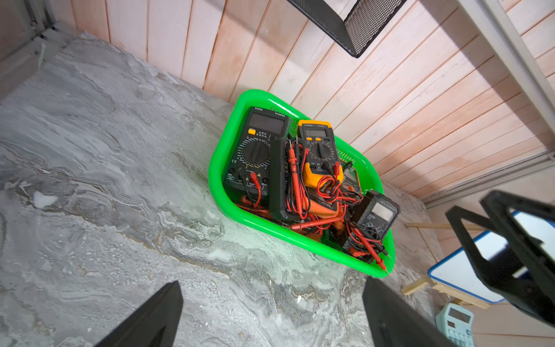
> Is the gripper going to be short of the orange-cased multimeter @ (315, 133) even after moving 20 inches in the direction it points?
No
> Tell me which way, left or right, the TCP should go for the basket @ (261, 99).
left
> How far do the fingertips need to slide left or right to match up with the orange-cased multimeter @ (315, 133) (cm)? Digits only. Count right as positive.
+8.1
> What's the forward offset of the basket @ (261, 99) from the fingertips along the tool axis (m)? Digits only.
0.338
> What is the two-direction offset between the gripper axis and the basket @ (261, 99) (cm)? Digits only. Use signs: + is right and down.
-2.2, -4.4
